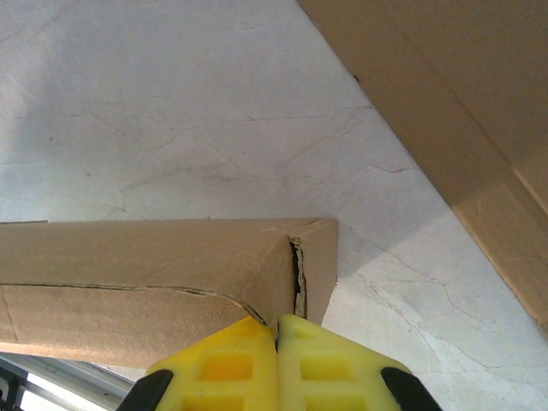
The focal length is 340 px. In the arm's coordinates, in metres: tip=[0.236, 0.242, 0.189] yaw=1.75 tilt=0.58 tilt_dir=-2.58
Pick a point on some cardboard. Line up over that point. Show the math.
Cardboard: pixel (122, 293)
Spot straight below the gripper: (328, 267)
Error right in the image: about -0.051 m
Error up in the image: about 0.008 m (measured parallel to the ground, though from here the point appears below the landing spot)
Image right, in the arm's axes = (cos(yaw), sin(yaw)) = (cos(1.75), sin(1.75)) = (-0.178, 0.984)
Image up, in the arm's axes = (-sin(yaw), cos(yaw)) = (-0.984, -0.178)
Move = error right * image right + error up * image up = -0.051 * (-0.178, 0.984) + 0.008 * (-0.984, -0.178) = (0.001, -0.052) m
Target = tip + move = (0.236, 0.242) + (0.001, -0.052) = (0.237, 0.190) m
Distance to move = sqrt(0.001^2 + (-0.052)^2) = 0.052 m
Lined up before moving (within 0.02 m)? 0.052 >= 0.02, so no
